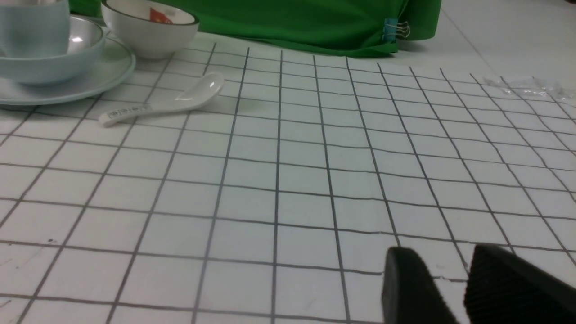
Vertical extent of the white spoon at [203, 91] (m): 0.03
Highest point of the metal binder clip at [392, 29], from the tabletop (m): 0.05
